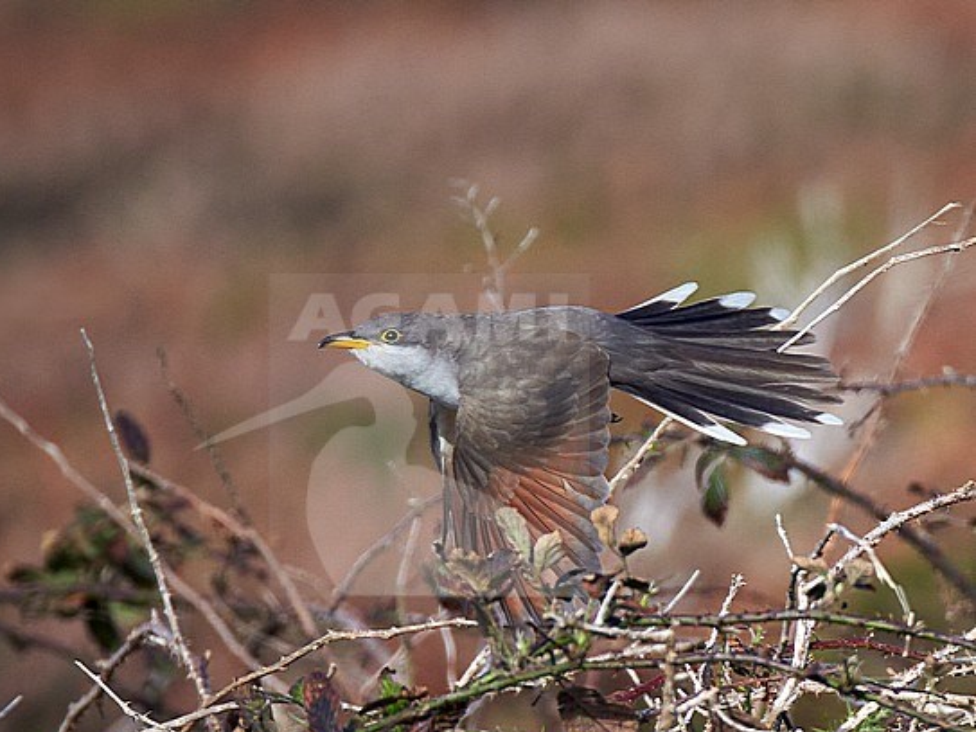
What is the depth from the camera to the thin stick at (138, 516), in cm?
902.2
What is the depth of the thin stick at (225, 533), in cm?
923.4
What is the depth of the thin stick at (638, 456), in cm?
908.4
